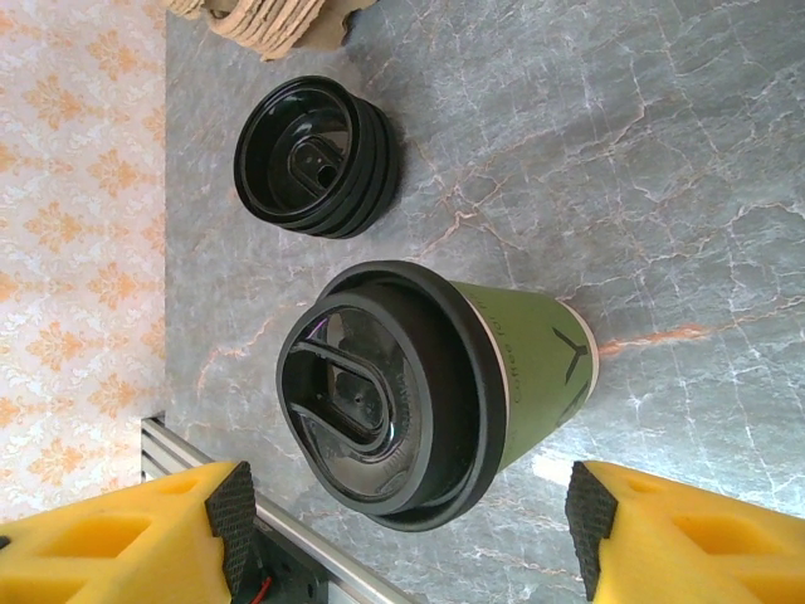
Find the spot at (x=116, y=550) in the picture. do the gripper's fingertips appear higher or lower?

higher

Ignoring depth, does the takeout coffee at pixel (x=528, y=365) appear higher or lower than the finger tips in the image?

higher

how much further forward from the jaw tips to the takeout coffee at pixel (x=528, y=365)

approx. 6.4 cm

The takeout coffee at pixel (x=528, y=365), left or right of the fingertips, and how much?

right: 3.9 cm

